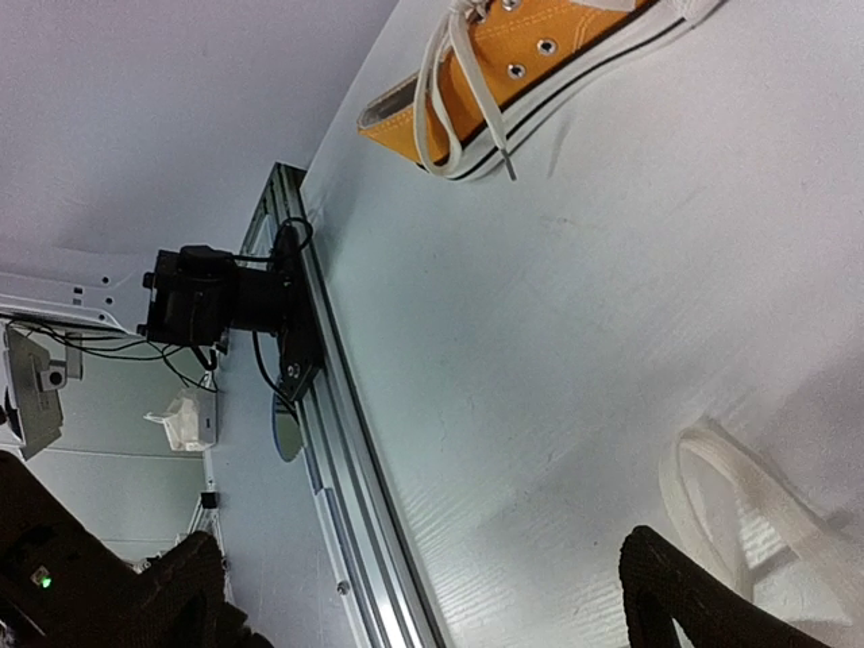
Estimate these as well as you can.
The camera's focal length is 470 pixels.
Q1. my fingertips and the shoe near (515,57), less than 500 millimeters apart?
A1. yes

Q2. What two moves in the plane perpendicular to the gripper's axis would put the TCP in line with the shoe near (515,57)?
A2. 41 millimeters right / 115 millimeters up

